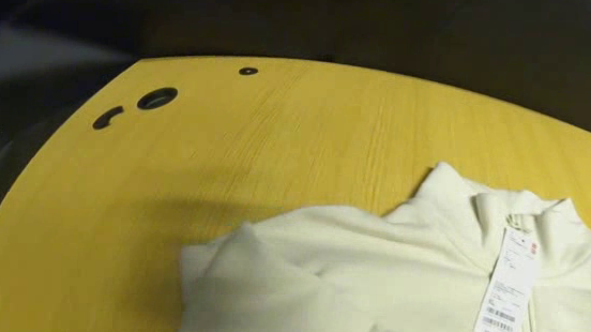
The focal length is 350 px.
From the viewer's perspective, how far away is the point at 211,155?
0.34 meters

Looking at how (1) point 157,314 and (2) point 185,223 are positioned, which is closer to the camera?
(1) point 157,314

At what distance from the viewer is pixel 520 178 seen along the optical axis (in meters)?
0.32

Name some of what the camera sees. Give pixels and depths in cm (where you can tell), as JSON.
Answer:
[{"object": "yellow table", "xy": [77, 274]}, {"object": "cream sweatshirt", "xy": [421, 295], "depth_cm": 20.8}, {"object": "hanging tag", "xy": [509, 289], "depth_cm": 21.0}]

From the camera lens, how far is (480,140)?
0.37 m

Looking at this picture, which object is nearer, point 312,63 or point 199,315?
point 199,315

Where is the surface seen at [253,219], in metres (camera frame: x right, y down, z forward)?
(-0.036, 0.048, 0.284)

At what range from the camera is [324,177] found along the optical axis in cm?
31.8

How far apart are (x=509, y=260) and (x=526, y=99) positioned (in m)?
0.33

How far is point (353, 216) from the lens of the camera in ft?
0.84

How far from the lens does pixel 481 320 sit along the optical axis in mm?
194

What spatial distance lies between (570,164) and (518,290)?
254mm

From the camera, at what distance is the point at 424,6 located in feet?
1.19

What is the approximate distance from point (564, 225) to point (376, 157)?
0.20 metres

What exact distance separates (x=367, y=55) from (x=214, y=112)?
22.3 centimetres

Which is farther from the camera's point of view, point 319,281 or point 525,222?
point 525,222

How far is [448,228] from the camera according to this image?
0.24 metres

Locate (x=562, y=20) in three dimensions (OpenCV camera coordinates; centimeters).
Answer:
(27.3, -22.8, 28.8)
